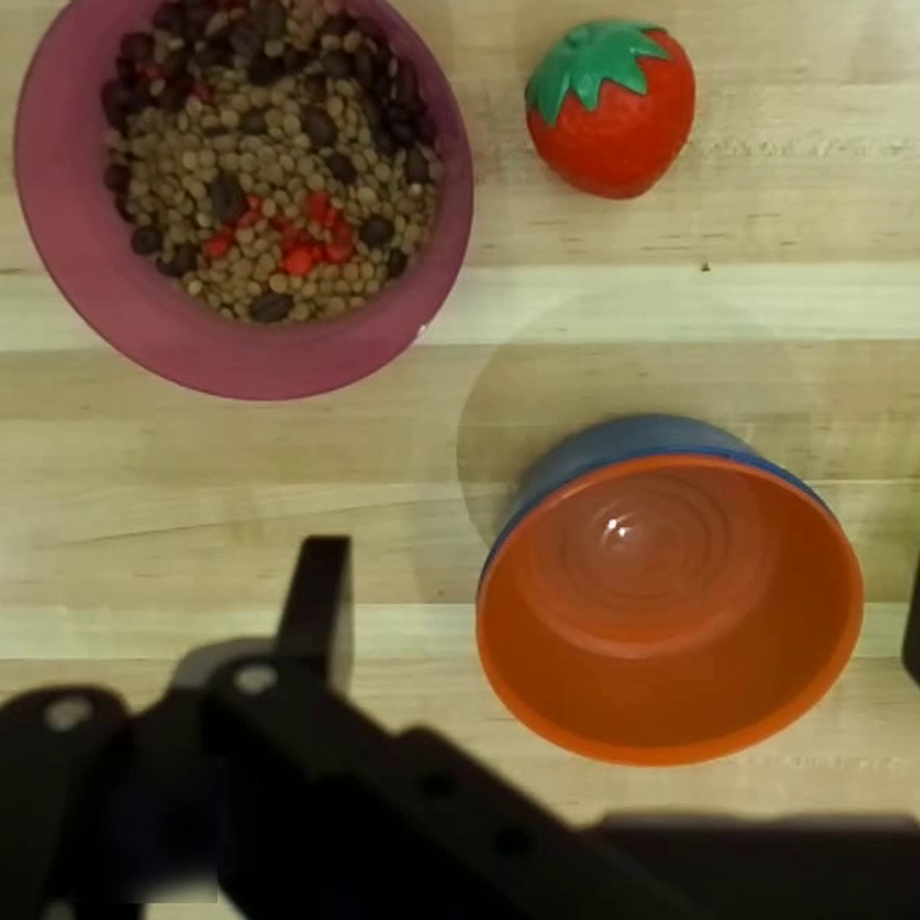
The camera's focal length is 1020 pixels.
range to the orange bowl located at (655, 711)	35.6 cm
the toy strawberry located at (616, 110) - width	4.4 cm
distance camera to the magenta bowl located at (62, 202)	28.2 cm
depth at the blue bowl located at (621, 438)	31.9 cm
